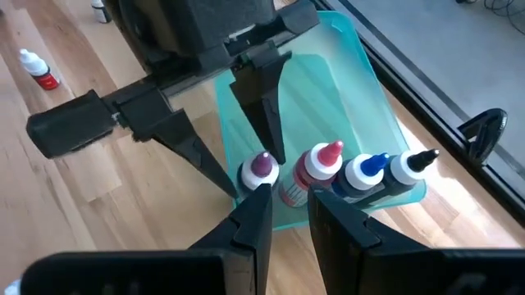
Suppose a fan blew on the blue-capped bottle seen at (356,183) from the side that faces the centre of the picture. Which way would it get pushed, right or left? -> Right
Suppose the blue-capped bottle seen at (356,183) gets nudged to the right in the picture; would it end up more centred? -> No
